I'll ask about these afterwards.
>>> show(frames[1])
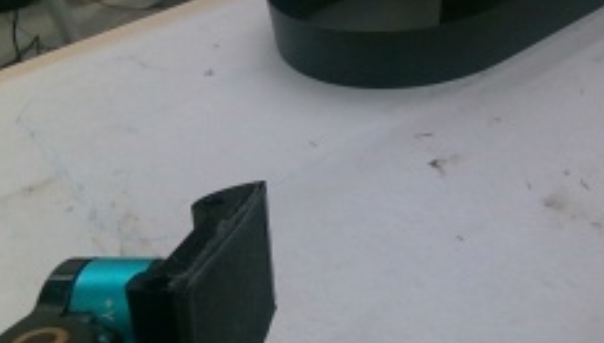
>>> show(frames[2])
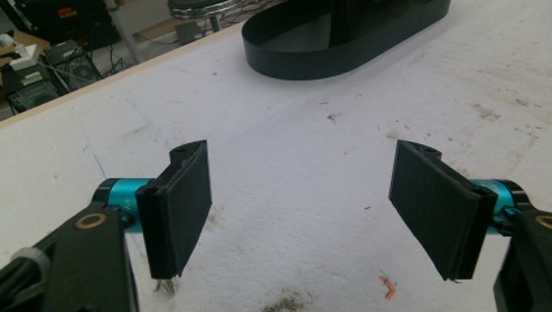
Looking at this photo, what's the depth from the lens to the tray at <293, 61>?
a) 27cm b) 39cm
a)
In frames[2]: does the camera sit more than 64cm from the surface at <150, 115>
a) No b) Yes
a)
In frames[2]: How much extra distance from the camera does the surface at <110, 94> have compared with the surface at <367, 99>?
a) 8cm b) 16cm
a)
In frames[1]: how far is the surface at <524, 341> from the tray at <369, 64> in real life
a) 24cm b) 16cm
b)
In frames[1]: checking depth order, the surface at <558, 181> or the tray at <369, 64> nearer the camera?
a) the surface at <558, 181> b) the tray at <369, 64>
a)
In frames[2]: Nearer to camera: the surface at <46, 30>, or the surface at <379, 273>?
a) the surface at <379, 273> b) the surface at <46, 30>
a)
